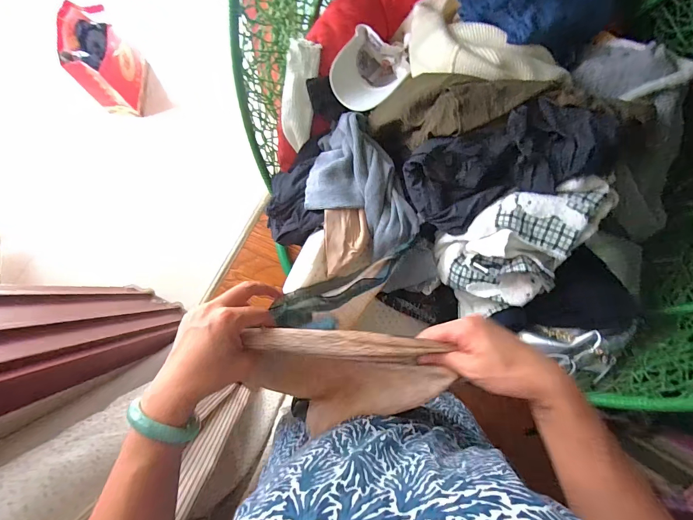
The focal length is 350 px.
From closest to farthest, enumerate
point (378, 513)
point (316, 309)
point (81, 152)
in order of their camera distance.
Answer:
point (378, 513) → point (316, 309) → point (81, 152)

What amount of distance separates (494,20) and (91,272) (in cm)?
174.1

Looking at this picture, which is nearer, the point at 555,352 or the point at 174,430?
the point at 174,430

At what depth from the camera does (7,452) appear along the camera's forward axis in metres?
0.560

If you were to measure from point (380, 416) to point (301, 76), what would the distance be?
0.769m

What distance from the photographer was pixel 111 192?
5.194 feet

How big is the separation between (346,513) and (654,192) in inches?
37.04

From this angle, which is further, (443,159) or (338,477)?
(443,159)

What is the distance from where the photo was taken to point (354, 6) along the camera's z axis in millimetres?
798

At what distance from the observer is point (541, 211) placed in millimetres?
671

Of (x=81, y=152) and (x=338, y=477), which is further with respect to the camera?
(x=81, y=152)

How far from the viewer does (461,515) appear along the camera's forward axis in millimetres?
218

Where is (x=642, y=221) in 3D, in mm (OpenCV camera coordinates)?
(676, -89, 789)

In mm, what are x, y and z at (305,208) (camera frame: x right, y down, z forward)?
(-94, -118, 790)

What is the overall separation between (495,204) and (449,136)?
0.557 feet

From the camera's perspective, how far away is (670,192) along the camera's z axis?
2.763ft

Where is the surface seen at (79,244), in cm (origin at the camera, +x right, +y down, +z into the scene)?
(-113.3, -6.5, 146.4)

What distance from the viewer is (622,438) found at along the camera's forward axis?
4.025 feet

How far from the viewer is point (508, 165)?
0.695 m

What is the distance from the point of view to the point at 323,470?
28.0 cm

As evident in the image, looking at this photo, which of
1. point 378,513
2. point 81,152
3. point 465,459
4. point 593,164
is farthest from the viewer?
point 81,152

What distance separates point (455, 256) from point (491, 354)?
47.9cm

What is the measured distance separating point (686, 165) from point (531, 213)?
47.2 centimetres
